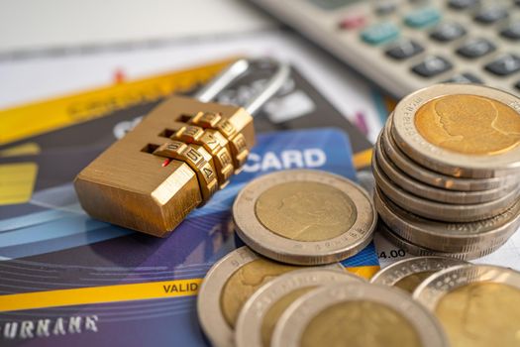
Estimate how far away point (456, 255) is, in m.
0.161
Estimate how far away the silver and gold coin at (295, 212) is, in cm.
16.8
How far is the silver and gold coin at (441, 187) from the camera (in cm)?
15.2
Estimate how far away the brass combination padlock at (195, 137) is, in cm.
17.0
